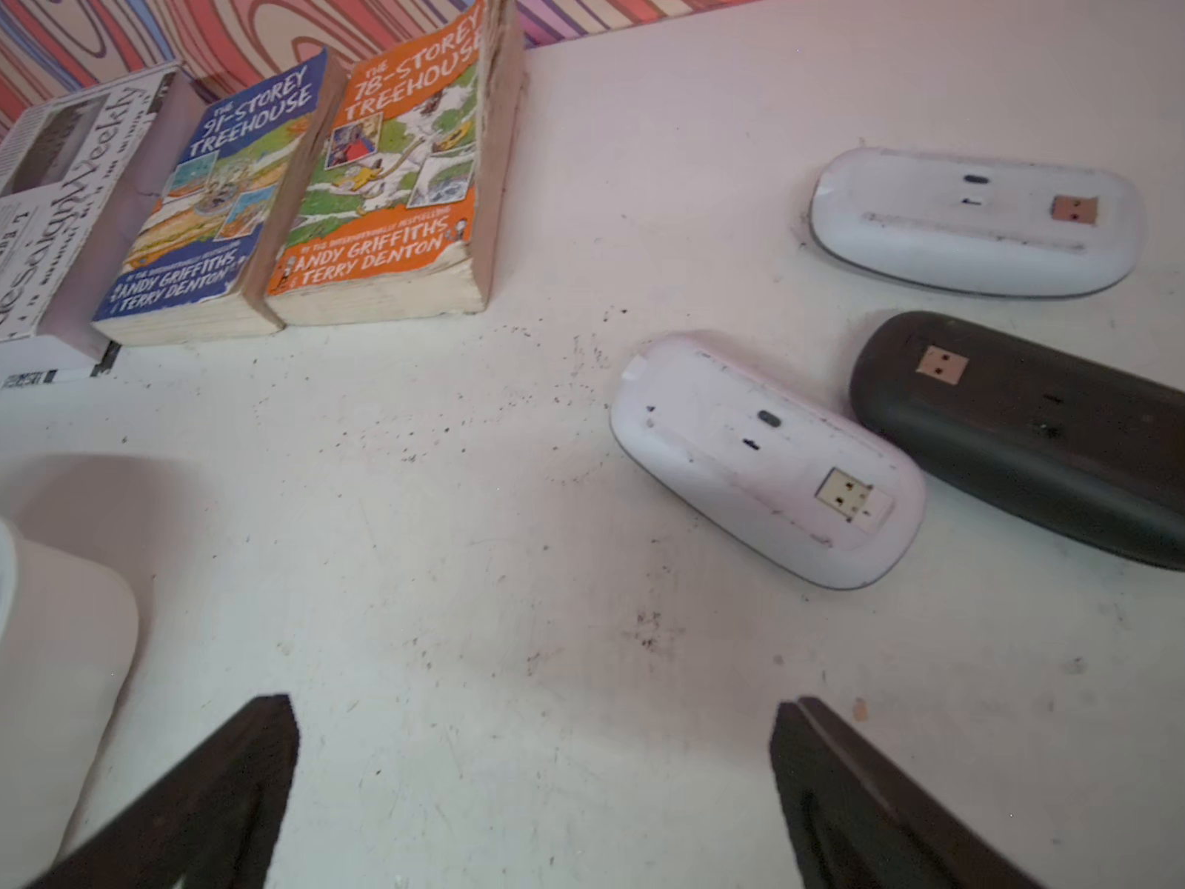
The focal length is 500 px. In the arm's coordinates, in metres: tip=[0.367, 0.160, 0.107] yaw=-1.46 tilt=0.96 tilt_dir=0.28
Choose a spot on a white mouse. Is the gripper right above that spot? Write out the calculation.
White mouse: pixel (786, 473)
Where the gripper would land: (606, 723)
Error right in the picture ≈ 0.071 m
Error up in the picture ≈ 0.074 m
Picture right, in the arm's axes = (cos(yaw), sin(yaw)) = (cos(-1.46), sin(-1.46)) = (0.111, -0.994)
Picture up, in the arm's axes = (-sin(yaw), cos(yaw)) = (0.994, 0.111)
Move = error right × picture right + error up × picture up = 0.071 × (0.111, -0.994) + 0.074 × (0.994, 0.111) = (0.081, -0.062) m
Goal = tip + move = (0.367, 0.160) + (0.081, -0.062) = (0.448, 0.098) m
Length of the move = √(0.081² + (-0.062)²) = 0.102 m
Lined up (within 0.02 m)? 0.102 ≥ 0.02, so no
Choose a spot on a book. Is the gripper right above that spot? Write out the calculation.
Book: pixel (189, 288)
Where the gripper would land: (606, 723)
Error right in the picture ≈ -0.230 m
Error up in the picture ≈ 0.207 m
Picture right, in the arm's axes = (cos(yaw), sin(yaw)) = (cos(-1.46), sin(-1.46)) = (0.111, -0.994)
Picture up, in the arm's axes = (-sin(yaw), cos(yaw)) = (0.994, 0.111)
Move = error right × picture right + error up × picture up = -0.230 × (0.111, -0.994) + 0.207 × (0.994, 0.111) = (0.180, 0.252) m
Goal = tip + move = (0.367, 0.160) + (0.180, 0.252) = (0.547, 0.412) m
Length of the move = √(0.180² + 0.252²) = 0.310 m
Lined up (within 0.02 m)? 0.310 ≥ 0.02, so no
